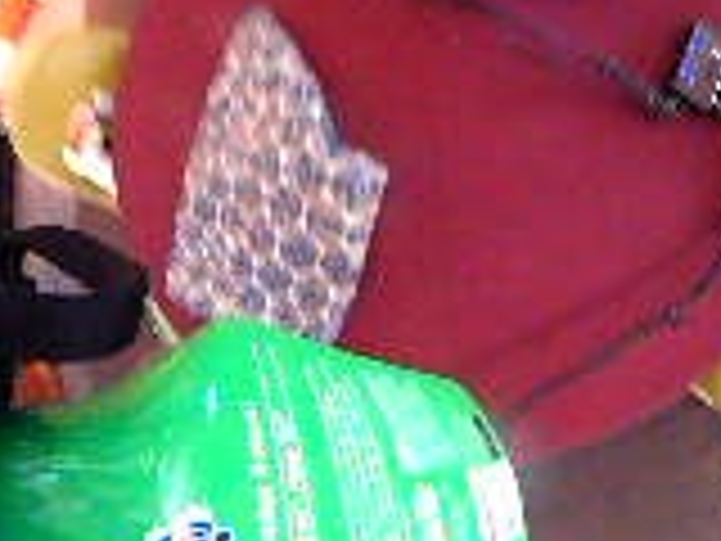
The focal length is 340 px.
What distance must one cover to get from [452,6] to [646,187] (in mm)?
230

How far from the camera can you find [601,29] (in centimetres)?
20.7

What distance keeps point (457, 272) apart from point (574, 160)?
13.3 cm

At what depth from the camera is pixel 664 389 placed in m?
0.206

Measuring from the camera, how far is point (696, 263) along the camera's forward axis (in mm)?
194

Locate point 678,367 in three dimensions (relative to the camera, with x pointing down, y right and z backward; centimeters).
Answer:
(8.0, 26.2, -20.1)

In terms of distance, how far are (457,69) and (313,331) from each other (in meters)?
0.265

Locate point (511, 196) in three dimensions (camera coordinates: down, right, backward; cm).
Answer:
(-6.0, 11.8, -25.0)

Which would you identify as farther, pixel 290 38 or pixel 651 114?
pixel 290 38

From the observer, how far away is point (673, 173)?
7.80 inches

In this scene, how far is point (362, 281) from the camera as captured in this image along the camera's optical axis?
29.9 centimetres

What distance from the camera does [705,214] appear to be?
19.0cm

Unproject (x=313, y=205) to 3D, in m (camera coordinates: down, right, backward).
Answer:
(-0.055, -0.040, -0.285)

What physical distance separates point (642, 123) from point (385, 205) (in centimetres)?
22.9

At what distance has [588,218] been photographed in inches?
9.02

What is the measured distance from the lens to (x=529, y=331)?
25.0 centimetres

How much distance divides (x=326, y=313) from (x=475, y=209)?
0.156 metres

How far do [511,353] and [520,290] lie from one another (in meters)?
0.053

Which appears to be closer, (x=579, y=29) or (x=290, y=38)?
(x=579, y=29)

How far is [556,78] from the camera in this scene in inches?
8.94
